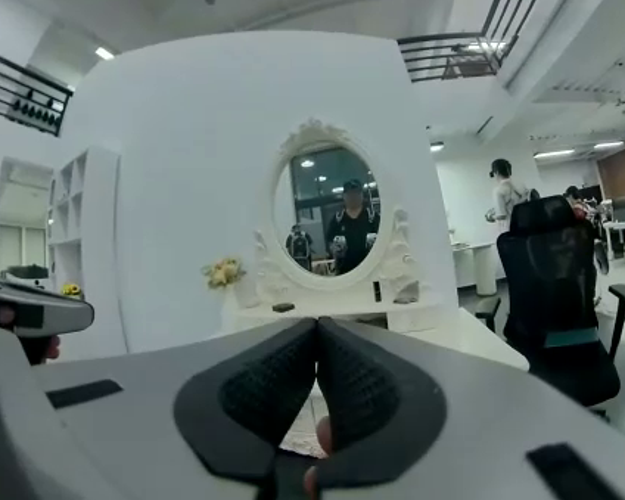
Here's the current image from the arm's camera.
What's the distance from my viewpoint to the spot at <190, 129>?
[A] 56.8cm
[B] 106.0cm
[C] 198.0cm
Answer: B
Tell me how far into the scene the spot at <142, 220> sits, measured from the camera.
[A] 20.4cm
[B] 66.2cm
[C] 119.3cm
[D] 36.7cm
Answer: C
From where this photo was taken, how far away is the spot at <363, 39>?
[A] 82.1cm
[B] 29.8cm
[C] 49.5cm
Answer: A
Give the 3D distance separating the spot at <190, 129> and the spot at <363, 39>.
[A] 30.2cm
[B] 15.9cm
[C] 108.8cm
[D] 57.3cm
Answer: C
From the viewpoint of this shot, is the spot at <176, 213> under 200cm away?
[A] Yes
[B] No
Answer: A
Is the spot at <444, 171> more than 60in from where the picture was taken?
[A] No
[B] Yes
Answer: B
